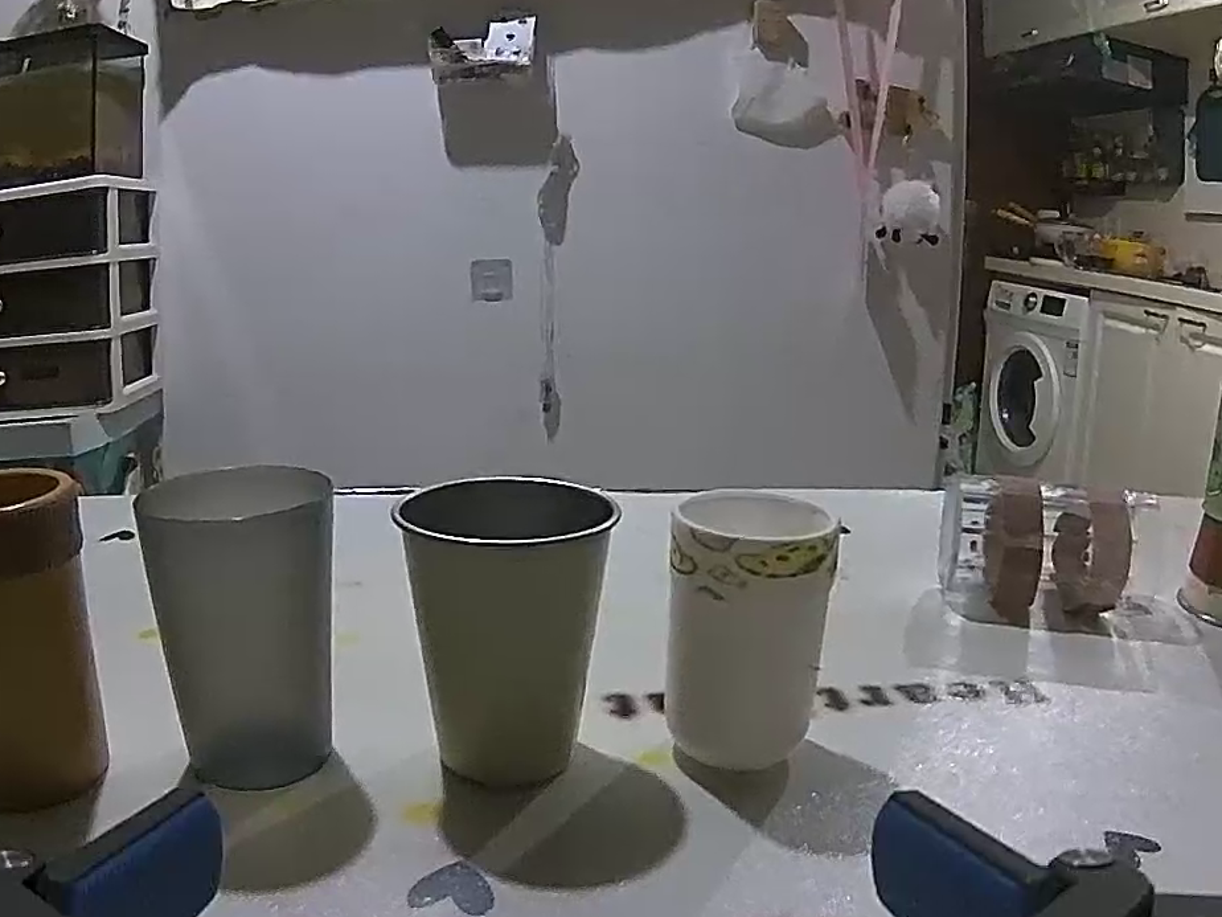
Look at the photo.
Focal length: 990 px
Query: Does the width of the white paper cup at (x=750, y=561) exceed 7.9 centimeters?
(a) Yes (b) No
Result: b
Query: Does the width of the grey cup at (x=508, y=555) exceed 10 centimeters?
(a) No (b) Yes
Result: a
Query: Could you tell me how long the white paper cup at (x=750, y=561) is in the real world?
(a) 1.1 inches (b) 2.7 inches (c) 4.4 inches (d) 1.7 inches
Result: c
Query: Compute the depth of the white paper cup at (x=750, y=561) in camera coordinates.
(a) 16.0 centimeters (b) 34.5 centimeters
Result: b
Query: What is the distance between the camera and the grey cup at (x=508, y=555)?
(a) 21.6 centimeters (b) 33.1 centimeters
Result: b
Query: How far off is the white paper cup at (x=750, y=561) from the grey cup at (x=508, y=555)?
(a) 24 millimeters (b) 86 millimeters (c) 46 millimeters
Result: b
